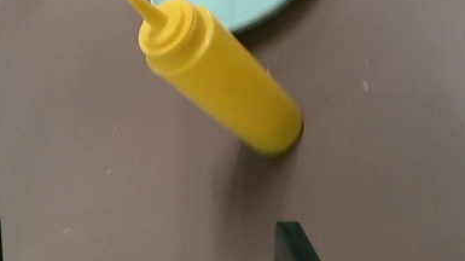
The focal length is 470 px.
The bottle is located 114mm from the end effector's fingertips.
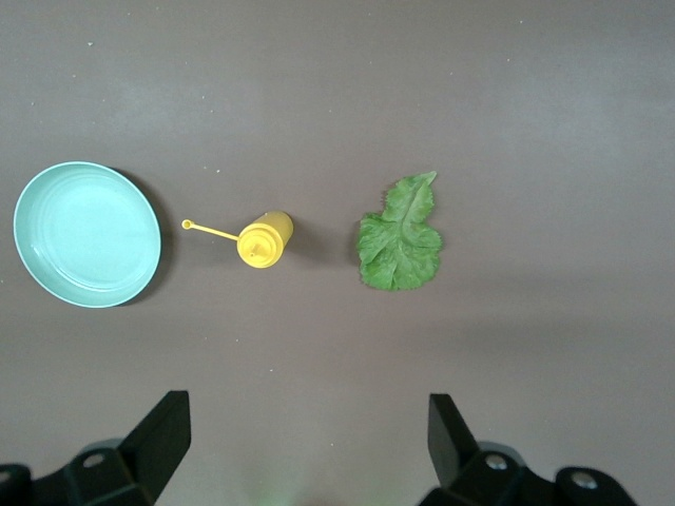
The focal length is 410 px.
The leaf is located 403mm from the end effector's fingertips.
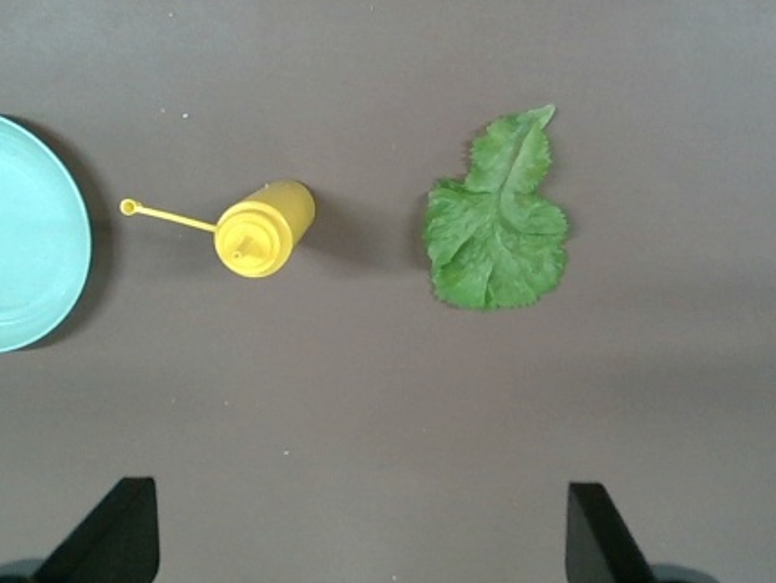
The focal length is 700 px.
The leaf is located 402mm from the end effector's fingertips.
